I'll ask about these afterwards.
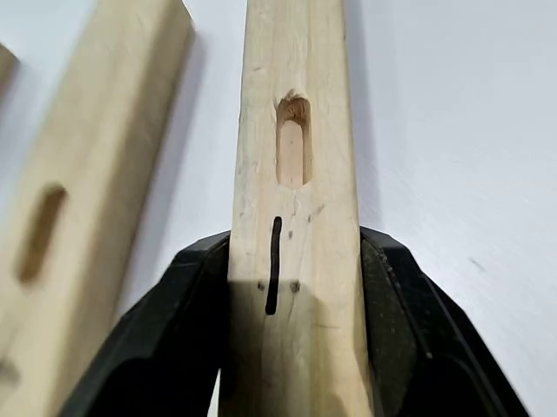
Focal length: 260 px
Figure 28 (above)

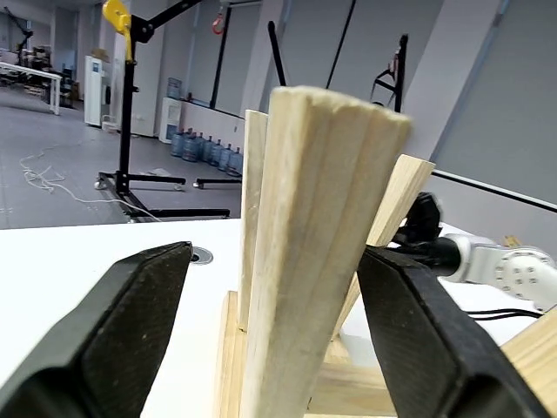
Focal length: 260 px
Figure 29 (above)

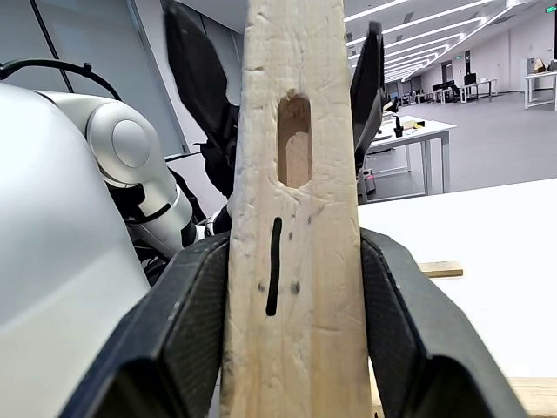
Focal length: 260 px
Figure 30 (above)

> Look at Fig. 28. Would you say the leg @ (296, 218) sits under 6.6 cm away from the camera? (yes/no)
no
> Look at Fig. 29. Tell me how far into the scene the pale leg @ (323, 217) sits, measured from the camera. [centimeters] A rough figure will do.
7 cm
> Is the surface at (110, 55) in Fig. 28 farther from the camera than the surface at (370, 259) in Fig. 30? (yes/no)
yes
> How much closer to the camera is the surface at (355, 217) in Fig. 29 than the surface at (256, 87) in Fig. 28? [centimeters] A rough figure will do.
3 cm
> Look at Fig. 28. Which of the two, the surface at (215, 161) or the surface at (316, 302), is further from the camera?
the surface at (215, 161)
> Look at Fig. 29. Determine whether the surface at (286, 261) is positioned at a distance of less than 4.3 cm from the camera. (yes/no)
no
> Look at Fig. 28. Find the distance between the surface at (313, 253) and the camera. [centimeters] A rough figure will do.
8 cm
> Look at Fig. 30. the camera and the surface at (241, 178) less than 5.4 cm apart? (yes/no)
no
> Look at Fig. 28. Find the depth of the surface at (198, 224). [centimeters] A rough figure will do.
12 cm
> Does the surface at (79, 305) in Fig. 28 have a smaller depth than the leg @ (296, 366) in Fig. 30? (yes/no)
no
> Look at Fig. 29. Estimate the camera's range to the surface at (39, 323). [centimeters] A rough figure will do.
25 cm
